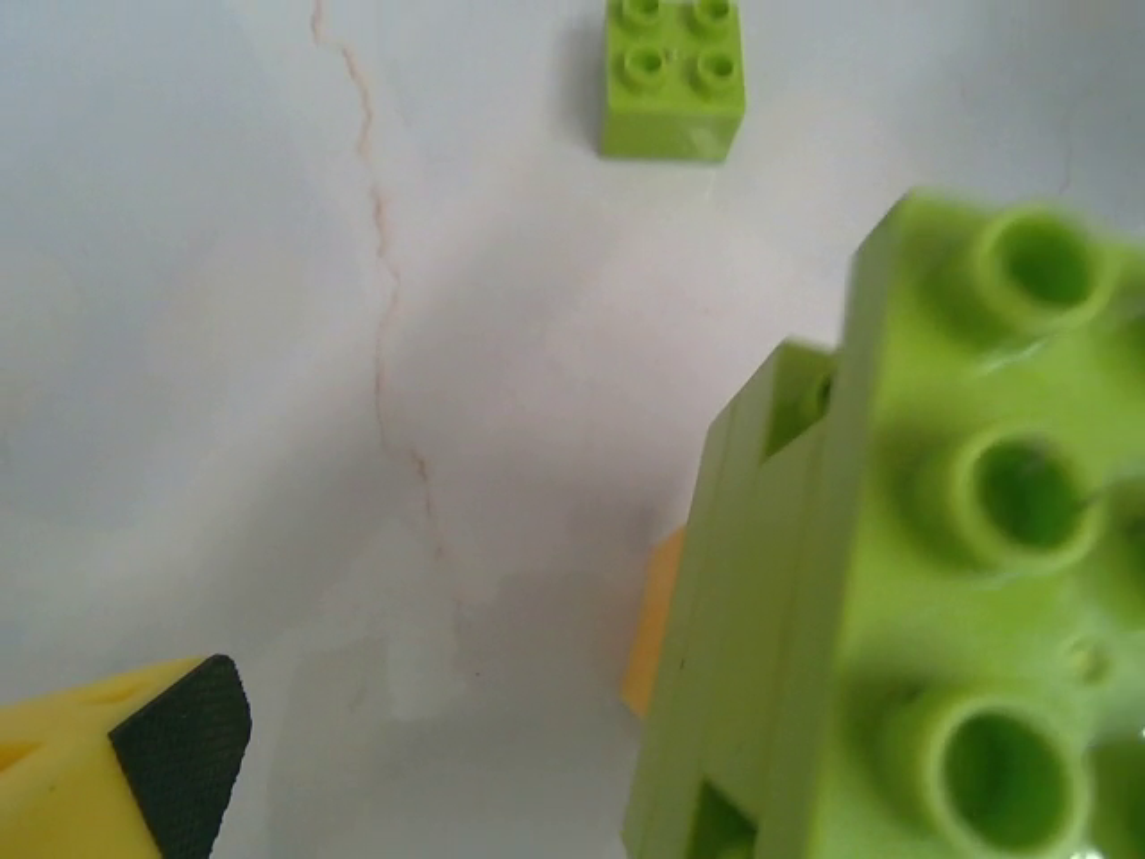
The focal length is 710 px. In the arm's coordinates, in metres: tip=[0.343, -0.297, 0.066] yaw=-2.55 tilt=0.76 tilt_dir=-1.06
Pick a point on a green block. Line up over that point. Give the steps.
Green block: pixel (677, 97)
Spot straight below the gripper: (565, 676)
Offset right in the picture ≈ 0.023 m
Offset up in the picture ≈ 0.123 m
Picture right, in the arm's axes = (cos(yaw), sin(yaw)) = (cos(-2.55), sin(-2.55)) = (-0.830, -0.558)
Picture up, in the arm's axes = (-sin(yaw), cos(yaw)) = (0.558, -0.830)
Move = offset right × picture right + offset up × picture up = 0.023 × (-0.830, -0.558) + 0.123 × (0.558, -0.830) = (0.050, -0.115) m
Goal = tip + move = (0.343, -0.297) + (0.050, -0.115) = (0.393, -0.412) m
Distance to move = √(0.050² + (-0.115)²) = 0.125 m
Lined up already (within 0.02 m)? 0.125 ≥ 0.02, so no
